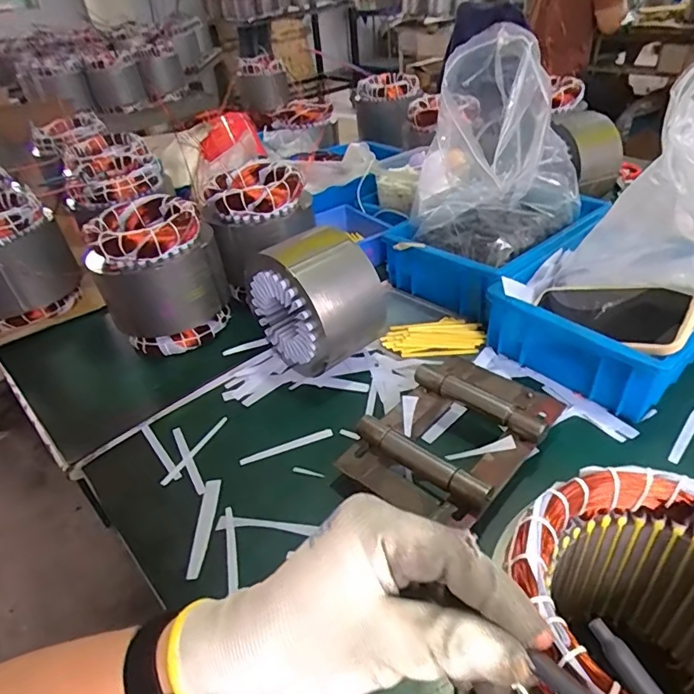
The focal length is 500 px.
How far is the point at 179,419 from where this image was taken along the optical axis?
1.878ft

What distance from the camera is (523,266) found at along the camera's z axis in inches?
24.00

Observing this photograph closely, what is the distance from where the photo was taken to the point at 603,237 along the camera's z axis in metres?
0.581

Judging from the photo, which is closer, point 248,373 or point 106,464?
point 106,464

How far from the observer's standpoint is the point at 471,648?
0.187 m

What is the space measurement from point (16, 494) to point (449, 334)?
59.23 inches

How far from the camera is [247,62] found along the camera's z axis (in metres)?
1.613

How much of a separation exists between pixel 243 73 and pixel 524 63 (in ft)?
4.284

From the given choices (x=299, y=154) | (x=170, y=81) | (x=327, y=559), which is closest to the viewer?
(x=327, y=559)

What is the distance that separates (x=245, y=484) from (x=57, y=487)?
128.7 cm

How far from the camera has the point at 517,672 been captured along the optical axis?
0.180 m

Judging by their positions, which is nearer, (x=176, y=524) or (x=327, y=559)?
(x=327, y=559)

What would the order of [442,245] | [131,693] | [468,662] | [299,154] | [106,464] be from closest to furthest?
1. [468,662]
2. [131,693]
3. [106,464]
4. [442,245]
5. [299,154]

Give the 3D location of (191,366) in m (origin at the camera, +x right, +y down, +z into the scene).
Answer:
(-0.197, 0.025, 0.638)

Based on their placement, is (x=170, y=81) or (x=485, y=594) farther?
(x=170, y=81)

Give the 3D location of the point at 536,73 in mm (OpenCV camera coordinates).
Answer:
(211, -305, 560)

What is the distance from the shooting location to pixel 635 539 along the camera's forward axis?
0.915ft

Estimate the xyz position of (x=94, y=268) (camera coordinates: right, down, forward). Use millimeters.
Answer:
(-304, -94, 607)

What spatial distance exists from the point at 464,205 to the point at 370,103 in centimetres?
64.0

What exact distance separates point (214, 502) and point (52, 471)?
130.5cm

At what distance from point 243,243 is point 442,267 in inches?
10.52

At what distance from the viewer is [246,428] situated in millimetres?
554

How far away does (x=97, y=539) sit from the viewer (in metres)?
1.371
